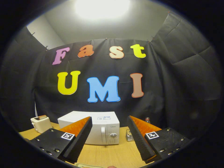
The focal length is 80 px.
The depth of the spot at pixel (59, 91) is 74.6 centimetres.
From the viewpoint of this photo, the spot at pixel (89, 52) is 87.4 centimetres away.
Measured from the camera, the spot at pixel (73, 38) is 168.7 centimetres away.
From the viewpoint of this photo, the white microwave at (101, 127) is 35.3 centimetres away.
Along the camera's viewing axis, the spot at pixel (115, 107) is 75.2 centimetres out.
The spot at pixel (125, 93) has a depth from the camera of 77.6 centimetres.
